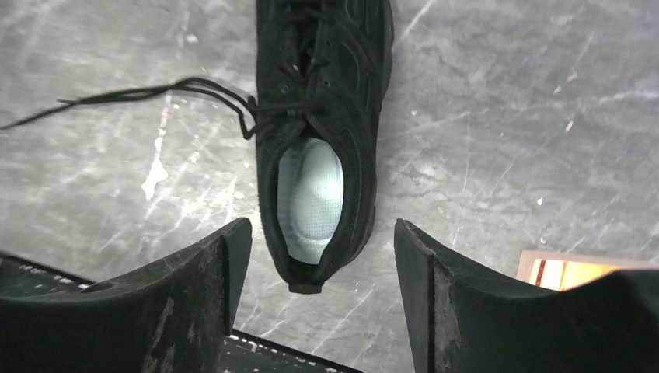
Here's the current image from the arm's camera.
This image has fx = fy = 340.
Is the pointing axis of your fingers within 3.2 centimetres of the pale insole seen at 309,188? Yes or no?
No.
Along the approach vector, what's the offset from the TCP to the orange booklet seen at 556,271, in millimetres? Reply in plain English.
In the gripper's forward direction, the gap from the tips to the orange booklet seen at 556,271 measures 44 millimetres.
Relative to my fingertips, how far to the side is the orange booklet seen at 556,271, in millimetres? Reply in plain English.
The left/right displacement of the orange booklet seen at 556,271 relative to the tool tip is 190 millimetres right.
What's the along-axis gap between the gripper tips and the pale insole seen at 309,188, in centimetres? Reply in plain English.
Measured along the approach axis, the fingertips are short of the pale insole seen at 309,188 by 6.2 centimetres.
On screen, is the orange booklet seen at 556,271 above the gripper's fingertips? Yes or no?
No.
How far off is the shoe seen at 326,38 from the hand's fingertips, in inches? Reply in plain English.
From the end effector fingertips to the shoe seen at 326,38 it is 4.8 inches.
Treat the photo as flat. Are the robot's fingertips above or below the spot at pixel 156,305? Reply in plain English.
The robot's fingertips appear above the spot at pixel 156,305 in the photo.
